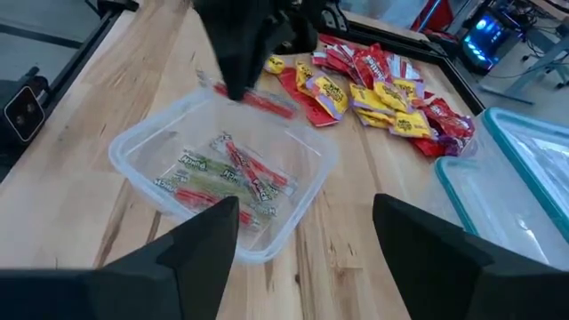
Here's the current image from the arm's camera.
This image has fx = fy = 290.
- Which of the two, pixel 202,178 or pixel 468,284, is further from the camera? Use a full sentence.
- Between pixel 202,178 and pixel 468,284, the greater distance from the camera belongs to pixel 202,178.
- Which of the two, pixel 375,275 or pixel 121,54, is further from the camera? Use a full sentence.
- Between pixel 375,275 and pixel 121,54, the greater distance from the camera belongs to pixel 121,54.
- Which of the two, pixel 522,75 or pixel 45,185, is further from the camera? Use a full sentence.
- Between pixel 522,75 and pixel 45,185, the greater distance from the camera belongs to pixel 522,75.
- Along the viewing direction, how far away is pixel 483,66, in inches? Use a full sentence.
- The camera is separated from pixel 483,66 by 131.6 inches.
